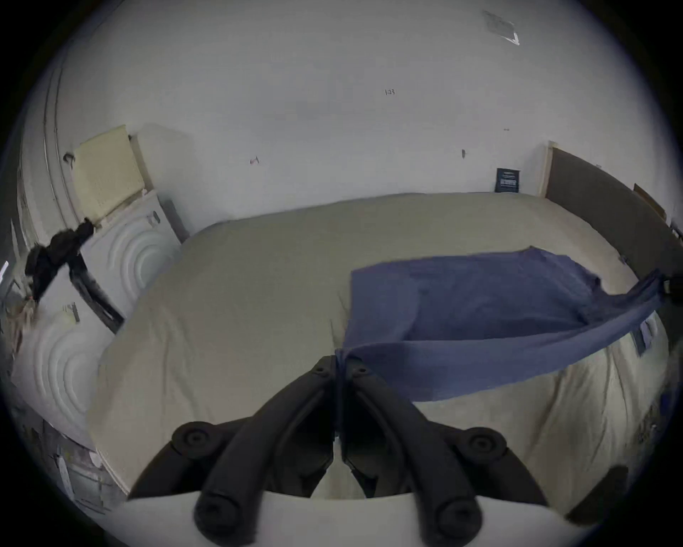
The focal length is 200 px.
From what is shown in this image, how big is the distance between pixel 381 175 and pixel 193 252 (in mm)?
893

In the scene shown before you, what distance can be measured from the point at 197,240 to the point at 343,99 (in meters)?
0.91

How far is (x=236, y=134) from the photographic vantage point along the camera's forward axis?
68.8 cm

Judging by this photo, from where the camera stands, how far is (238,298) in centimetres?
44.9

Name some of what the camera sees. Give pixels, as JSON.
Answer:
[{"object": "small tag", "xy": [645, 332]}, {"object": "black strap", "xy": [56, 255]}, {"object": "shirt", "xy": [481, 315]}]

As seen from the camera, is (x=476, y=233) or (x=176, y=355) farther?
(x=476, y=233)

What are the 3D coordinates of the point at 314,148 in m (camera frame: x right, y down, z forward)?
(-0.119, -0.537, 0.752)

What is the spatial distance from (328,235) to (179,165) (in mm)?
965

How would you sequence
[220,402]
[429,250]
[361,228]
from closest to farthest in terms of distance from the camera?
[220,402], [429,250], [361,228]

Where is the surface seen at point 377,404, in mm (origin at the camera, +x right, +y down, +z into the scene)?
(14, 51, 68)

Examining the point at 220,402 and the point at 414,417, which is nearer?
the point at 414,417

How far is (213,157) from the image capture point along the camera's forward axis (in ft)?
2.45

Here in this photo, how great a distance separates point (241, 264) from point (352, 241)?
13.60 inches

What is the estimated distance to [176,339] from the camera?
0.37 metres

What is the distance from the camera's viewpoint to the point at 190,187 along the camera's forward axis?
83.8 centimetres

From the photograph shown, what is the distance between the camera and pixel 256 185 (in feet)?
2.81

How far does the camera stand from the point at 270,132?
2.293ft

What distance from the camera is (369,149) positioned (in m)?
0.75
